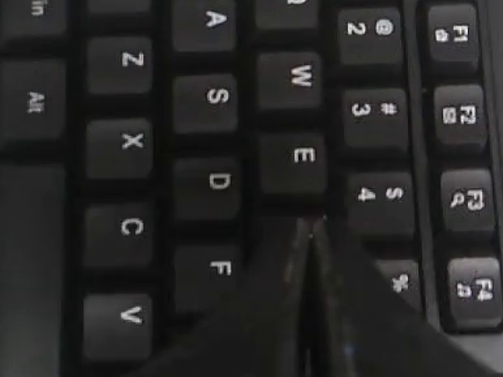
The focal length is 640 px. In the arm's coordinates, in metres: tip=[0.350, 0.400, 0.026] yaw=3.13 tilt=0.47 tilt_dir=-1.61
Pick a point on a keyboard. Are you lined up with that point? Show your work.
Keyboard: at (196, 43)
Where the gripper would land: (305, 284)
Offset right in the picture ≈ -0.026 m
Offset up in the picture ≈ 0.053 m
Picture right, in the arm's axes = (cos(yaw), sin(yaw)) = (cos(3.13), sin(3.13)) = (-1.000, 0.012)
Picture up, in the arm's axes = (-sin(yaw), cos(yaw)) = (-0.012, -1.000)
Move = offset right · picture right + offset up · picture up = -0.026 · (-1.000, 0.012) + 0.053 · (-0.012, -1.000) = (0.025, -0.053) m
Goal = tip + move = (0.350, 0.400) + (0.025, -0.053) = (0.375, 0.347) m
Distance to move = √(0.025² + (-0.053)²) = 0.059 m
Lined up (within 0.02 m)? 0.059 ≥ 0.02, so no
